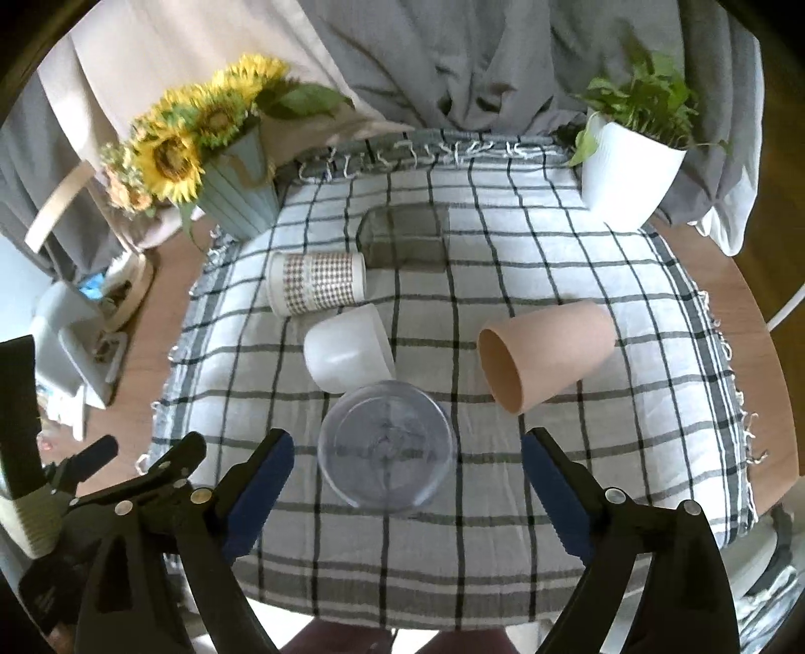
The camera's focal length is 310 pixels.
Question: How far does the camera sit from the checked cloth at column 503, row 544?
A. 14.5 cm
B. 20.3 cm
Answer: B

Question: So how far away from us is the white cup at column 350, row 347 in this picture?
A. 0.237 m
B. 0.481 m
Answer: A

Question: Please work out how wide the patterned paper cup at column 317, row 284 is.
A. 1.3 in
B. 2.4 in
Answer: B

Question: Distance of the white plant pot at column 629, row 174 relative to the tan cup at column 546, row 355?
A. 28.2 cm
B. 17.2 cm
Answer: A

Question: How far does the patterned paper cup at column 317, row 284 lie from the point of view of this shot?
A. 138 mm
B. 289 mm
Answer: B

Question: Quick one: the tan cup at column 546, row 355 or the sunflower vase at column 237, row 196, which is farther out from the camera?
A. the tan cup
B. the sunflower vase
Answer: B

